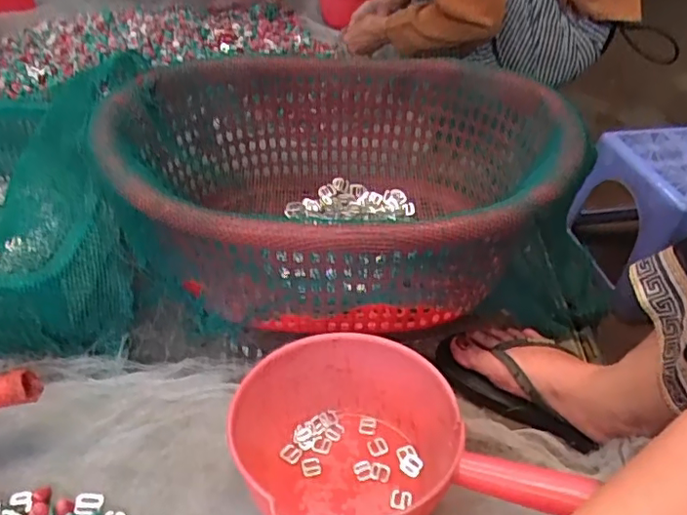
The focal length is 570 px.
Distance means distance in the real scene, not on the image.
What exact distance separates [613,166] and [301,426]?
0.64m

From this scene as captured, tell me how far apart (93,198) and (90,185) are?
15 mm

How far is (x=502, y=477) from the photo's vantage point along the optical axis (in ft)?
1.39

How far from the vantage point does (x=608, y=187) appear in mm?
958

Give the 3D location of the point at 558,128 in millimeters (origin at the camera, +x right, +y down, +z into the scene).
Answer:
(231, -139, 610)

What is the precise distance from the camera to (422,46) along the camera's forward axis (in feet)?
3.28

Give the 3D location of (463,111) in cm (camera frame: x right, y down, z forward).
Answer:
(17.2, -21.0, 82.1)

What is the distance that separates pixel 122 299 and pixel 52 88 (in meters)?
0.63

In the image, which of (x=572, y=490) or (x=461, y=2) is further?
(x=461, y=2)

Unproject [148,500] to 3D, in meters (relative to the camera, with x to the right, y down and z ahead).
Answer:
(-0.174, 0.218, 0.514)

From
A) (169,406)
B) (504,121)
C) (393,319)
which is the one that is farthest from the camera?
(504,121)

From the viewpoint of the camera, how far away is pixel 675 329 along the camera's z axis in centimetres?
43.7

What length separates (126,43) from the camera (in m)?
1.08

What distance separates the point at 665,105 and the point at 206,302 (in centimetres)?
144.0

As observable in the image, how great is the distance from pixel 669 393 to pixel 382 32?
30.06 inches

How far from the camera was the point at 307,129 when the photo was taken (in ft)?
3.17

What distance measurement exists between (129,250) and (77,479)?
0.22 metres

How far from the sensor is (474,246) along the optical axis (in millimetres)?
545

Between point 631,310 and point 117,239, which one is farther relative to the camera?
point 631,310

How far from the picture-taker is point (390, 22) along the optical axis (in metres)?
0.96

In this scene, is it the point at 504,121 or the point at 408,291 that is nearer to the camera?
the point at 408,291

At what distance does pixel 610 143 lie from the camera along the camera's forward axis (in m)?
0.90

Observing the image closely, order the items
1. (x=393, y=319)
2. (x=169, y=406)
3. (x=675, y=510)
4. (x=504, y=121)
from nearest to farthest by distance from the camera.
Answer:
(x=675, y=510) → (x=169, y=406) → (x=393, y=319) → (x=504, y=121)
